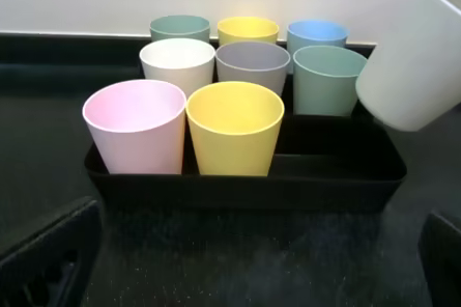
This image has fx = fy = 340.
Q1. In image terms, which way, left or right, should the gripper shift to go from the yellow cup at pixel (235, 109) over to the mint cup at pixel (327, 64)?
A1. Right.

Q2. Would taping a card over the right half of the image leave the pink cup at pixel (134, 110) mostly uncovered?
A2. Yes.

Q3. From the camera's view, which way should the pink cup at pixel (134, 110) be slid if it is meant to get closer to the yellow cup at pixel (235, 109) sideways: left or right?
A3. Right.

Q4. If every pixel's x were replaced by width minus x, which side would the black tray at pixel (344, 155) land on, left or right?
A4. Left.

